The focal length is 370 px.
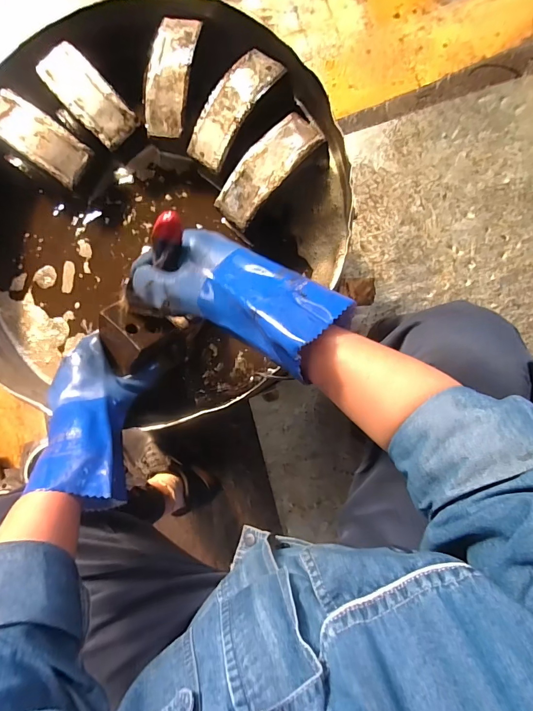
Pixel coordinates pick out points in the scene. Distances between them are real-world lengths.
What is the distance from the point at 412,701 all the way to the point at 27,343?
0.647 m

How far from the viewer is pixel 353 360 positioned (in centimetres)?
30.6

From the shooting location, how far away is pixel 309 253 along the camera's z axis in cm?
55.6

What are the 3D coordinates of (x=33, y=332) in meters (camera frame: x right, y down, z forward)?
(-0.375, -0.037, 0.603)

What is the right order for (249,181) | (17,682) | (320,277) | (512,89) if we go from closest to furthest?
(17,682), (249,181), (320,277), (512,89)

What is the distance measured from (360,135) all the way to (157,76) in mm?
516

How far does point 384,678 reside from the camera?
7.11 inches

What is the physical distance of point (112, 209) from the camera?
0.592 meters

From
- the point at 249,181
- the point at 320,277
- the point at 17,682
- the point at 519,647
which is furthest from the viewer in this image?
the point at 320,277

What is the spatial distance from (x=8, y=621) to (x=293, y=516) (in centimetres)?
67.0

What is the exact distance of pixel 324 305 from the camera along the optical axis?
0.317 metres

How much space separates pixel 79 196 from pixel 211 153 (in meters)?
0.236

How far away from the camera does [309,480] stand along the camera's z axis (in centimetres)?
85.5

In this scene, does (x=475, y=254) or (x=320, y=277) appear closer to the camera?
(x=320, y=277)

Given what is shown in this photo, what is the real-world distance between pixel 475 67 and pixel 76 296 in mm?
1009

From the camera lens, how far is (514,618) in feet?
0.593

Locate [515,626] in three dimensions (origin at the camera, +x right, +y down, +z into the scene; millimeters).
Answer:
(119, 129, 179)

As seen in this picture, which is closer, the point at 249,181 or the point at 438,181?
the point at 249,181

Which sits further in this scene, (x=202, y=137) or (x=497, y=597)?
(x=202, y=137)

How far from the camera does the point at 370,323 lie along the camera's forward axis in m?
0.838

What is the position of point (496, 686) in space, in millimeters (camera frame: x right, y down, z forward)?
(100, 144, 163)

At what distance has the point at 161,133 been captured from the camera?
531 millimetres

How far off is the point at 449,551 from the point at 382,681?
4.00 inches
